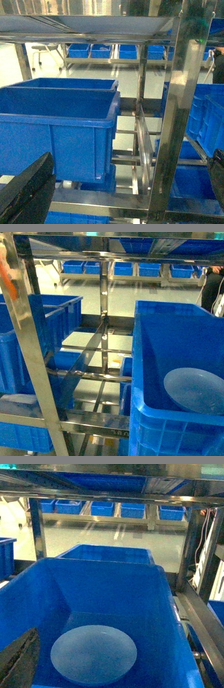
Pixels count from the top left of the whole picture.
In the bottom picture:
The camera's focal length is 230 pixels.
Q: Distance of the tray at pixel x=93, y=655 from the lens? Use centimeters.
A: 51.8 cm
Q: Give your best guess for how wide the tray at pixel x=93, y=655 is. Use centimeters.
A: 18.6 cm
